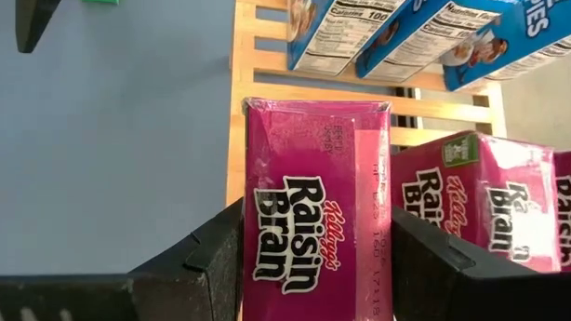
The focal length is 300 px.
Operator: How much distance separates the camera from the pink cereal box located at x=312, y=209?
[A] 12 cm [B] 6 cm [C] 4 cm [D] 8 cm
Robot: D
Operator: What's the distance to pixel x=487, y=60 from the camera position?
[A] 38 cm [B] 23 cm
Robot: B
Operator: Which of these is closer to the viewer: pixel x=19, y=23 or pixel x=165, y=114?
[A] pixel x=165, y=114 [B] pixel x=19, y=23
Robot: B
